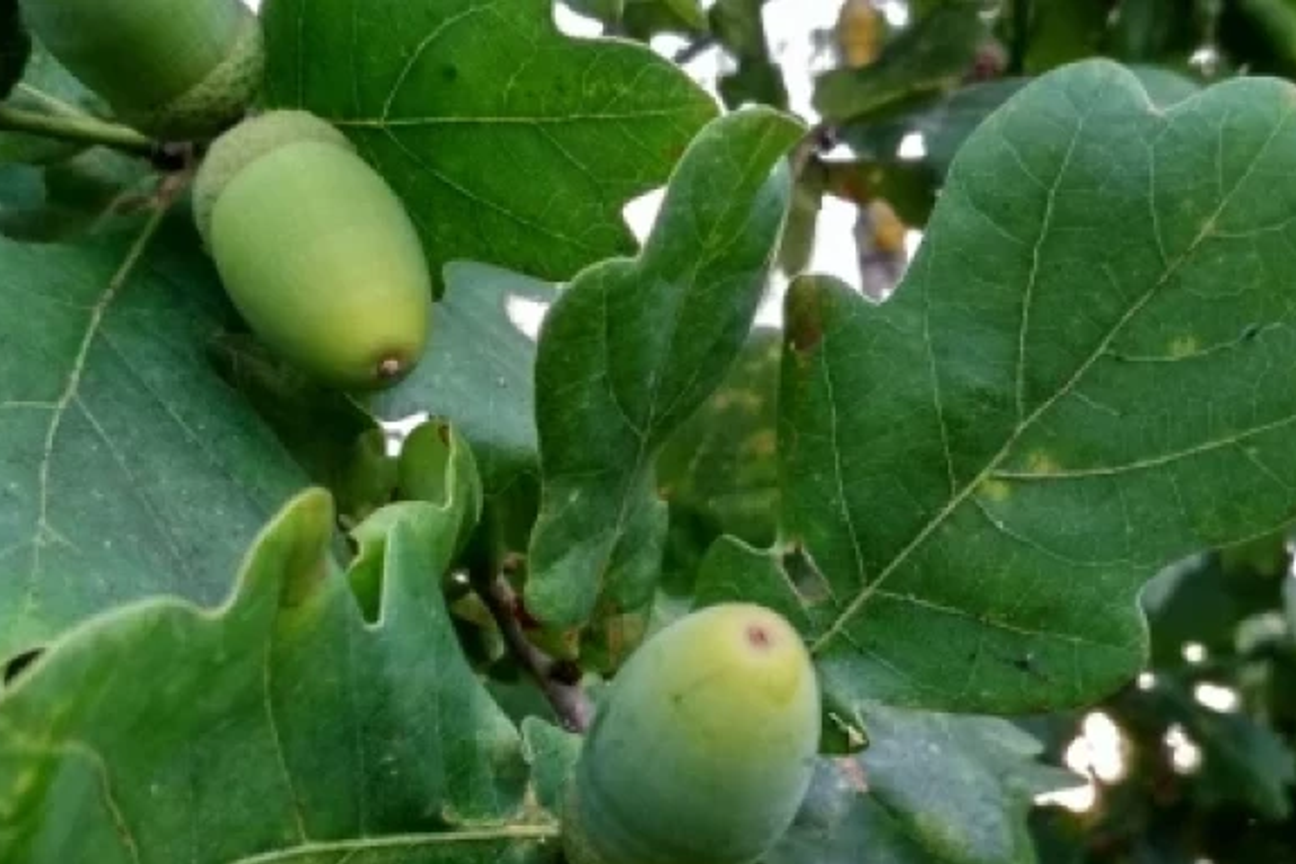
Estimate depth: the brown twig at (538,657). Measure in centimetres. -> 34.0 centimeters.
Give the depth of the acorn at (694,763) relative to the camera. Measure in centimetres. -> 25.2 centimeters.
